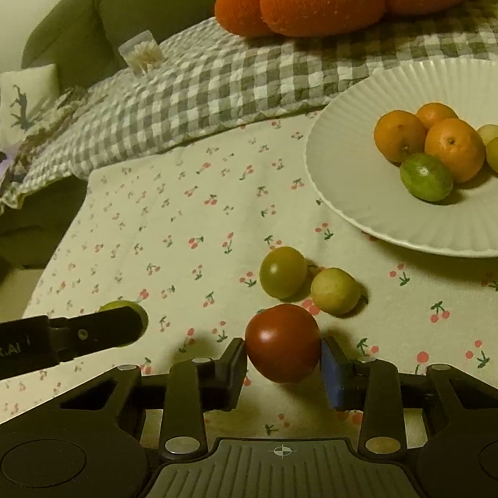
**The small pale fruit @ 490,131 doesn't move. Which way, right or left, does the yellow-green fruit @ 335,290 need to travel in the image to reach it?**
Right

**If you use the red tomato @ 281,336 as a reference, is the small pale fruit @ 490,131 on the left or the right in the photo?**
Right

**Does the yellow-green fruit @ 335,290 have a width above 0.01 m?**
Yep

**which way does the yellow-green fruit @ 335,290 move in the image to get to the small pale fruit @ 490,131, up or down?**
Up

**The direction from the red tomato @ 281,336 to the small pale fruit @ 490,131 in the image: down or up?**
Up

